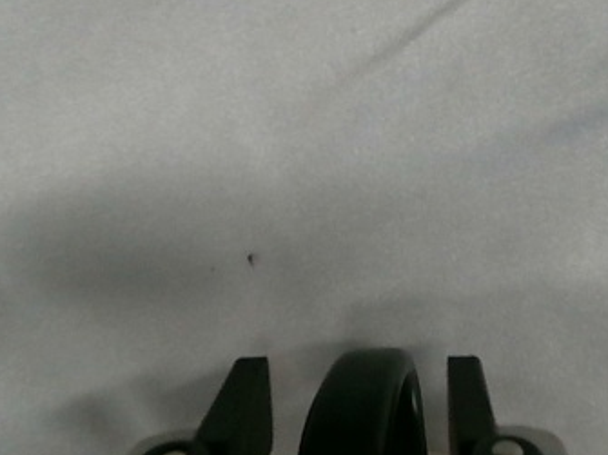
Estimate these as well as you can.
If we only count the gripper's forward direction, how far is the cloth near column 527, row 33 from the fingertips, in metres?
Still 0.025 metres.
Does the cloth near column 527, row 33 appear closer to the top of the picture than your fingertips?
Yes.
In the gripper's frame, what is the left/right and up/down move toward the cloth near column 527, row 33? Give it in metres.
It's 0.043 metres right and 0.083 metres up.
